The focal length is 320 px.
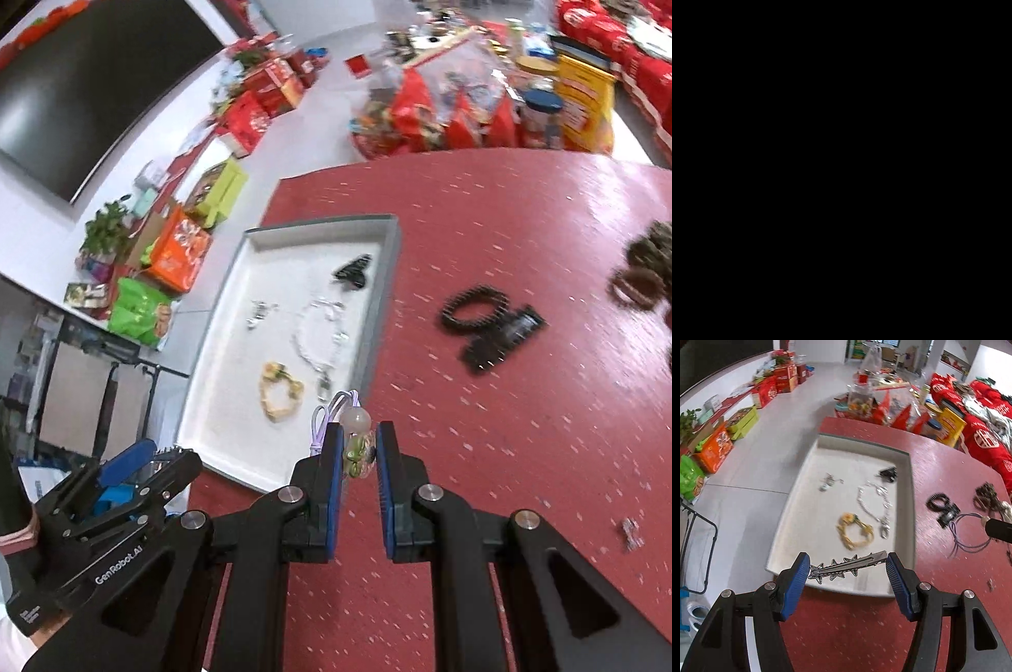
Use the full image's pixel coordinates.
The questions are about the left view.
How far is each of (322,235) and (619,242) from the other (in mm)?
346

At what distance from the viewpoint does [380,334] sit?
293 mm

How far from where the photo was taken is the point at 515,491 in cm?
19.8

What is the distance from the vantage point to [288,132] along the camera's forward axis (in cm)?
177.0

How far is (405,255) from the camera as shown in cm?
32.7

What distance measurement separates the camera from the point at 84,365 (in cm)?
97.7

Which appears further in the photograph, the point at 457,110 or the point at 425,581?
the point at 457,110

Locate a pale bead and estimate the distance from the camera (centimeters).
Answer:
(358, 422), 12.8 centimeters

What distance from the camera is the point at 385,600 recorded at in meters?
0.201

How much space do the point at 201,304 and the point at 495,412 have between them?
54.80 inches

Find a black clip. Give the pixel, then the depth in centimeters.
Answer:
[505,338], 24.3 centimeters

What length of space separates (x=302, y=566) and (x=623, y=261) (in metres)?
0.444

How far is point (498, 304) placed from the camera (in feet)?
0.860

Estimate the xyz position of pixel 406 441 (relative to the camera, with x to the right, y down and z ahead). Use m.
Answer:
(0.059, 0.089, 0.254)

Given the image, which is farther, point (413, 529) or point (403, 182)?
point (403, 182)

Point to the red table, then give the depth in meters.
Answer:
[546, 440], 0.203 meters

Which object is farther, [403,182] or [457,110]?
[457,110]

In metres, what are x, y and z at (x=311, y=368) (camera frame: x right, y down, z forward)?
(-0.024, 0.033, 0.317)

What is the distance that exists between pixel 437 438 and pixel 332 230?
0.835 ft

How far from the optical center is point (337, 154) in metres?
1.417
